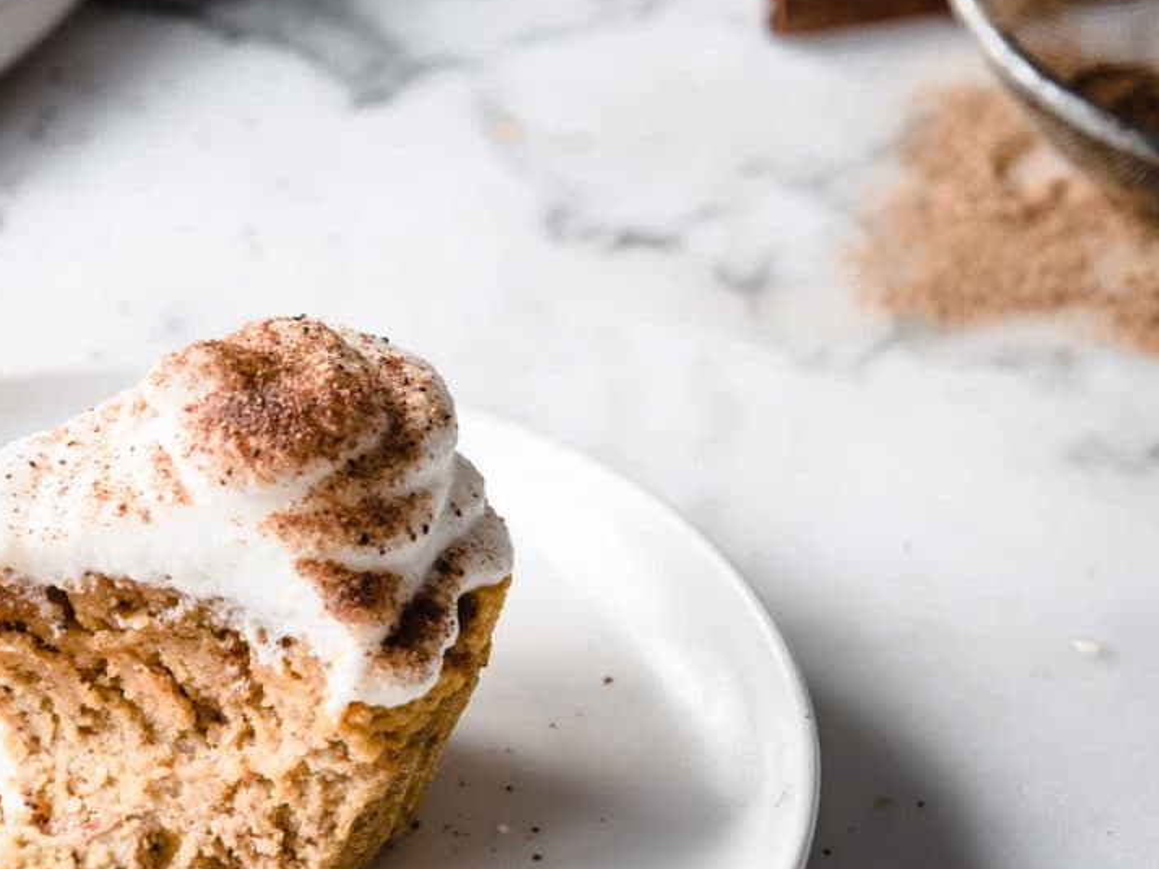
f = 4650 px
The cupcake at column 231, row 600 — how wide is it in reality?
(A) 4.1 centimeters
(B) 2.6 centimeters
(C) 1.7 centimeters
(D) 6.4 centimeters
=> D
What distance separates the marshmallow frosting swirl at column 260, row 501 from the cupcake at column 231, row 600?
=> 1.5 centimeters.
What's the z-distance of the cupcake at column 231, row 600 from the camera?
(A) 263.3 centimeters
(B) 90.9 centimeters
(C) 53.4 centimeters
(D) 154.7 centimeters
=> C
